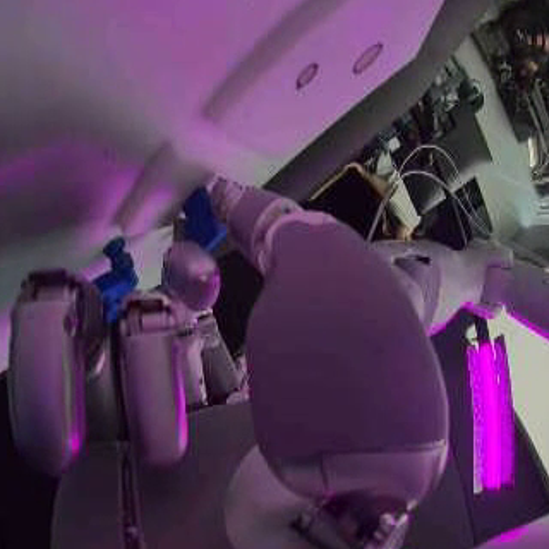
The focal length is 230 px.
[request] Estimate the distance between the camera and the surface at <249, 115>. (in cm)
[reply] Approx. 9.6cm.
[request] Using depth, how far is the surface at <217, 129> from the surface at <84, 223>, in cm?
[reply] Approx. 7.0cm.
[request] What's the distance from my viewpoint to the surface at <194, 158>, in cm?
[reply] Approx. 10.1cm.
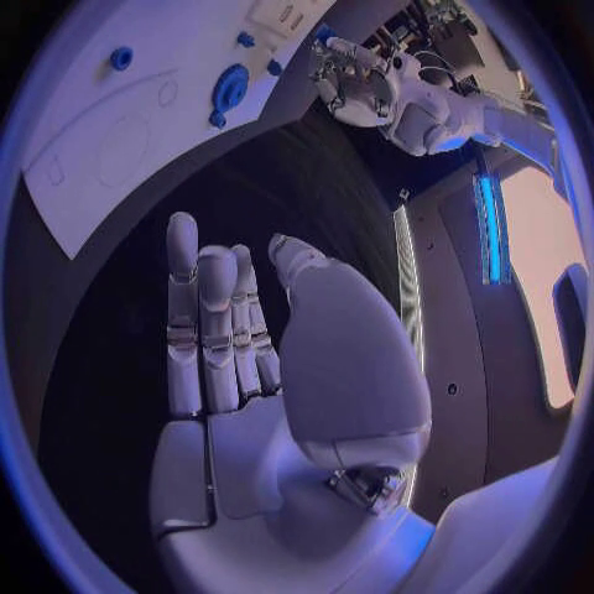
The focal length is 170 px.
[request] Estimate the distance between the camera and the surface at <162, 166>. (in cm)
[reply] Approx. 16.3cm.
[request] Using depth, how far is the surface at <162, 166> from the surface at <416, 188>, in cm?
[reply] Approx. 309.0cm.
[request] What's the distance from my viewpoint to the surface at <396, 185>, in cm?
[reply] Approx. 215.6cm.
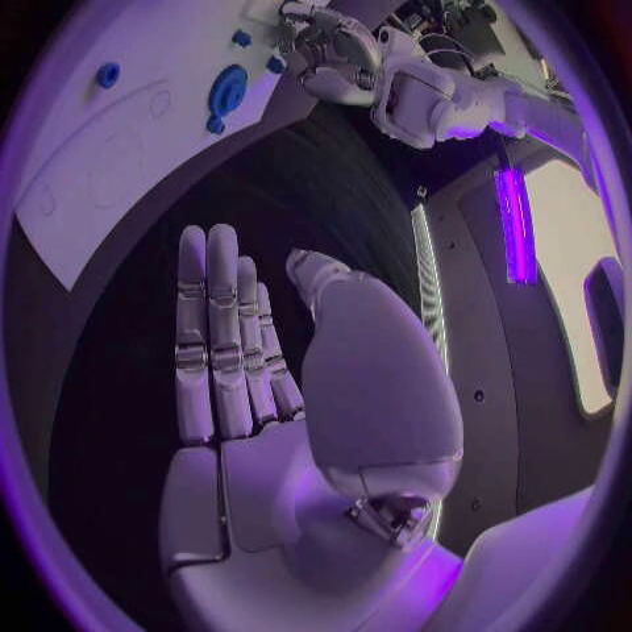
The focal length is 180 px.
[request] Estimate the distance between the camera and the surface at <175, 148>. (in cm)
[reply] Approx. 14.3cm.
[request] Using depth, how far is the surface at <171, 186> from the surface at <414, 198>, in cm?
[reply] Approx. 307.3cm.
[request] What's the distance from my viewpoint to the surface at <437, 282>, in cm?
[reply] Approx. 147.6cm.
